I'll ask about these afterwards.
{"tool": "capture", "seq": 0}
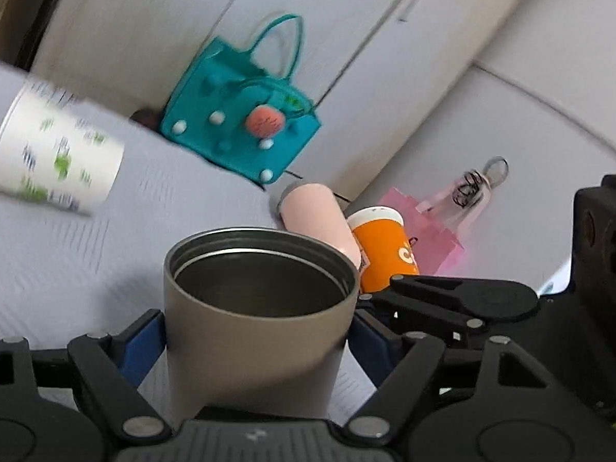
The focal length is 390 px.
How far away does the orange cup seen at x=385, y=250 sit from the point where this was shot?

41.3 centimetres

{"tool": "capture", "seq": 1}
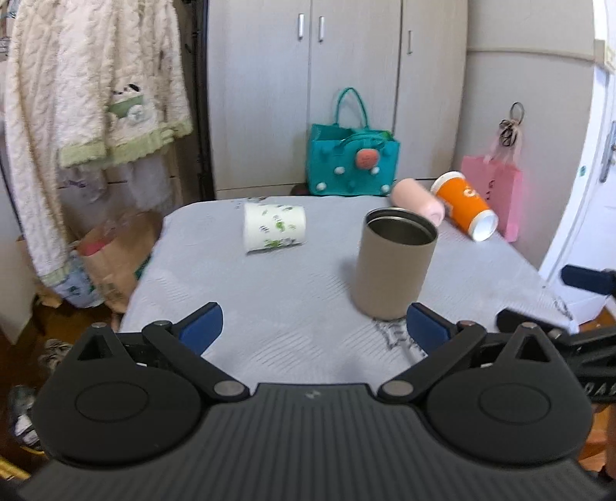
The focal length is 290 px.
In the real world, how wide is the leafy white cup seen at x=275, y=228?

8.5 centimetres

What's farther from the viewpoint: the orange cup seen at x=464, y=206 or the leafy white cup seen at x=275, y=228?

The orange cup

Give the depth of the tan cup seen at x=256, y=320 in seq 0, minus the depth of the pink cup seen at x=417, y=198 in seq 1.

-36.2 centimetres

